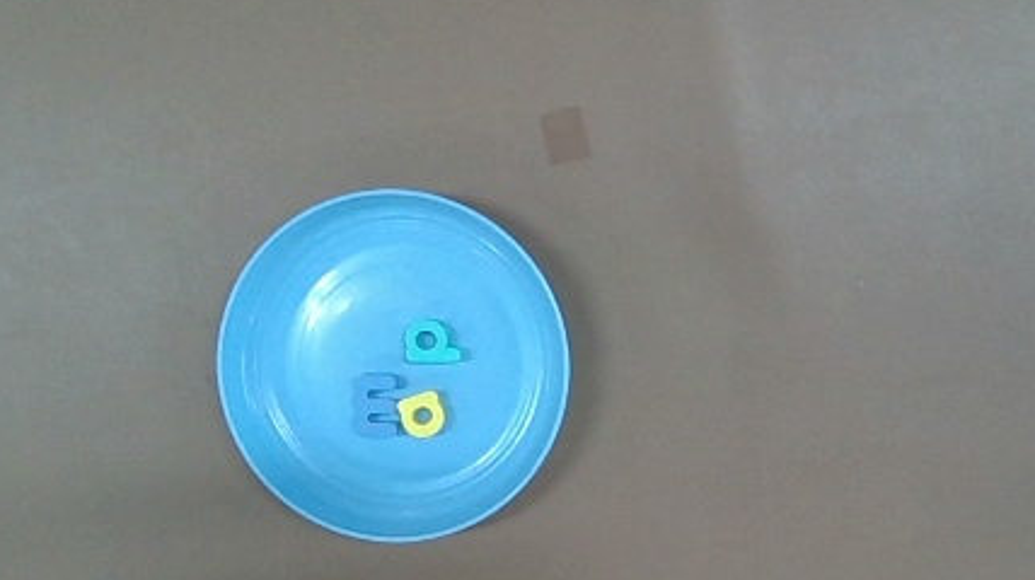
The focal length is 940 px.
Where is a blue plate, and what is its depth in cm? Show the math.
Pixel: (390, 349)
Endpoints: (218, 366), (569, 366)
Size in the image = 569 - 218 = 351 px
Actual size ≈ 19.7 cm
Depth = focal length * actual size / size in the image = 940 * 19.7 / 351 = 52.8 cm
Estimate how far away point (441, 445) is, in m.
0.54
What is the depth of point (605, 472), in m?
0.55
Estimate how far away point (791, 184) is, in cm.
53.5
